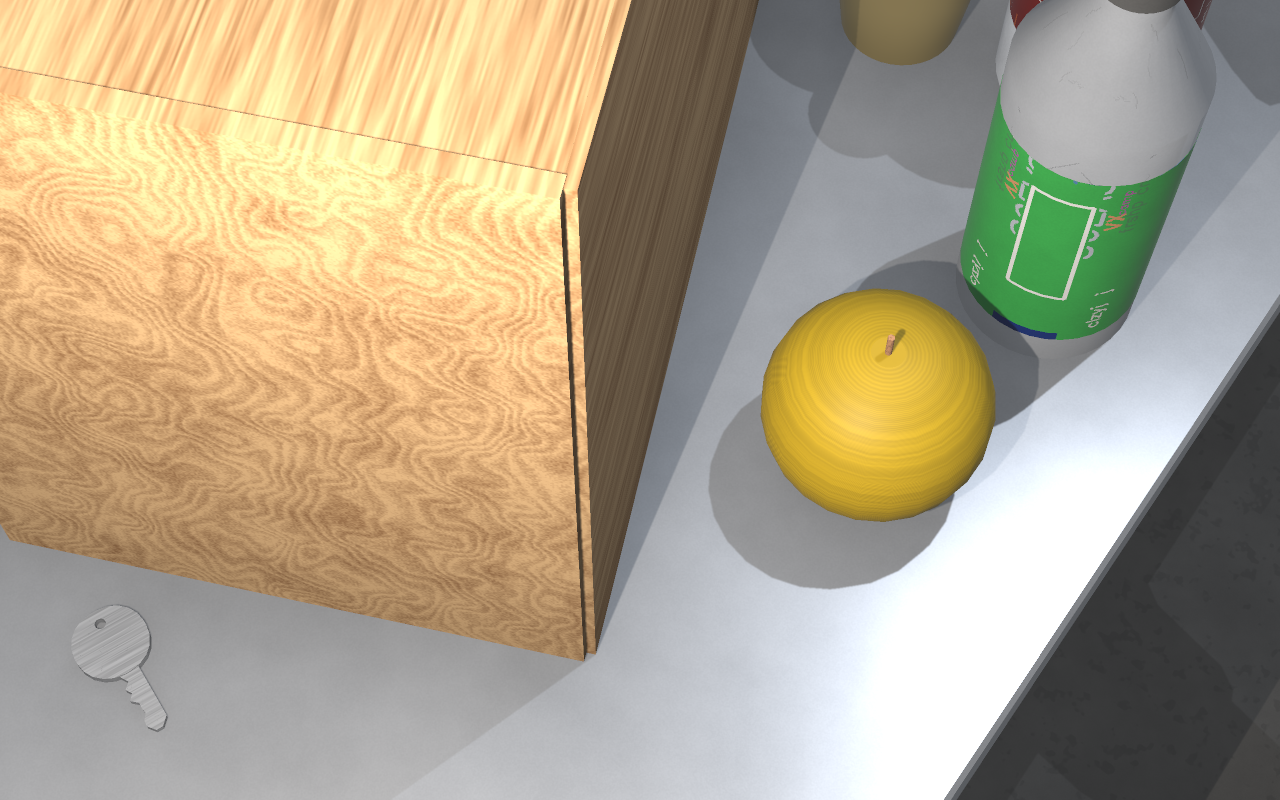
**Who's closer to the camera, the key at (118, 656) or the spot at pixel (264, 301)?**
the spot at pixel (264, 301)

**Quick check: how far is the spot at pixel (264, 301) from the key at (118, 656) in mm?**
234 millimeters

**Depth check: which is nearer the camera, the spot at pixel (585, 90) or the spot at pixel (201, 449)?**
the spot at pixel (585, 90)

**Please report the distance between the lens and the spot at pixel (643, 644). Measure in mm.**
801 millimeters

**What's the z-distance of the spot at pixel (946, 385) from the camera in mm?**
769 millimeters

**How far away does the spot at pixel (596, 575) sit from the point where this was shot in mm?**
749 millimeters

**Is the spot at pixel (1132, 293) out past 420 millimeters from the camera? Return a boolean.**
true

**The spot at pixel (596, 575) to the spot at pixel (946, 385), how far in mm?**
138 millimeters

